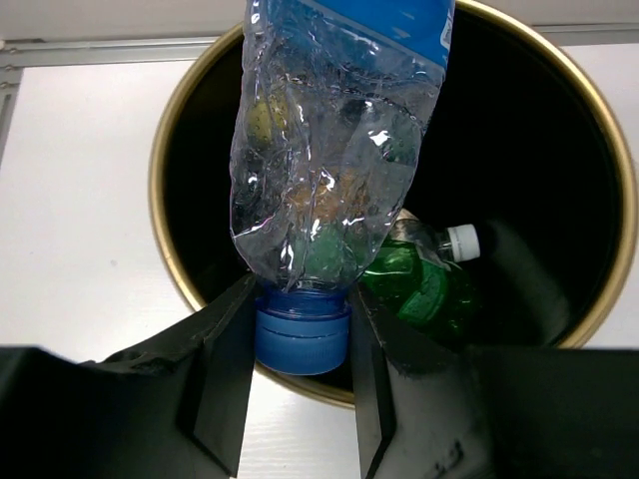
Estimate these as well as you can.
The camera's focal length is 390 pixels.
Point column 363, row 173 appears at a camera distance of 12.6 centimeters.
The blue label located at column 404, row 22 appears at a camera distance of 12.4 centimeters.
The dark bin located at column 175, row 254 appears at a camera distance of 16.5 centimeters.
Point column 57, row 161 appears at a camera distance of 47.6 centimeters.
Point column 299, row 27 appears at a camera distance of 12.0 centimeters.
